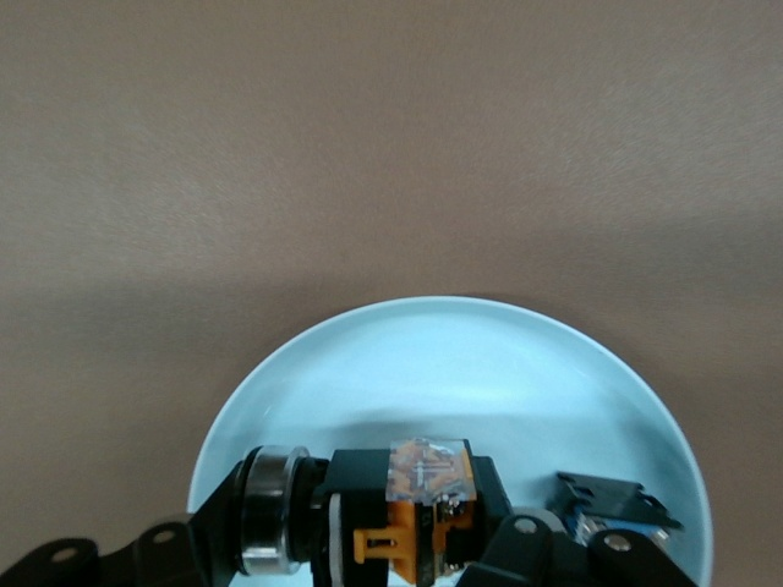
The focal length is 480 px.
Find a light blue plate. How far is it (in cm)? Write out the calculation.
Location: (491, 373)
Edges: (237, 390), (694, 458)
Span in pixels = √((694 − 237)² + (458 − 390)²) = 462 px
Physical span ≈ 15.4 cm
Distance from the camera = focal length × physical span / span in pixels = 480 × 15.4 / 462 = 16.0 cm
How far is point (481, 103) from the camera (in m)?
0.17
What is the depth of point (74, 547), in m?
0.10
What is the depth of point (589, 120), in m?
0.16
